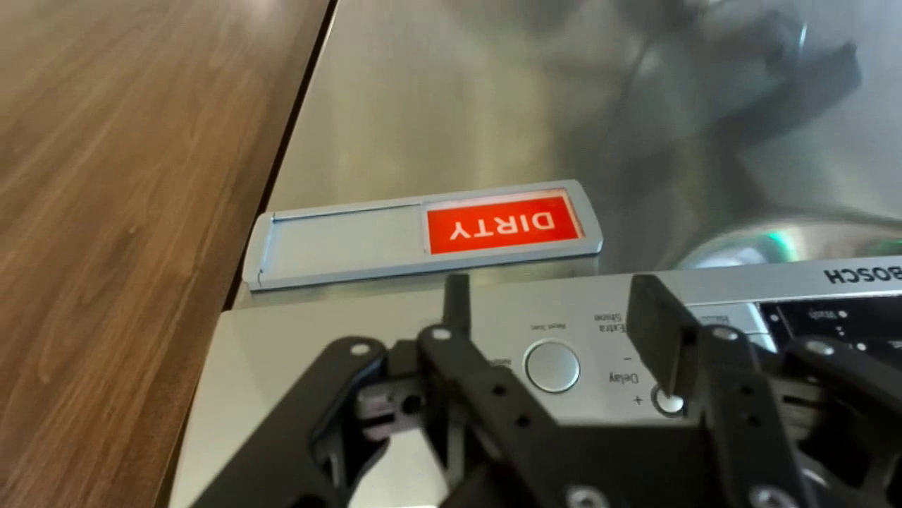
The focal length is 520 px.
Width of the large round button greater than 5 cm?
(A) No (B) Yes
(A)
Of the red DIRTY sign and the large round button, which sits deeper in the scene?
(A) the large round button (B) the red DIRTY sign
(B)
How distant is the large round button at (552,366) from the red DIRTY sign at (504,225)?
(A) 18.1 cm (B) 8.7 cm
(B)
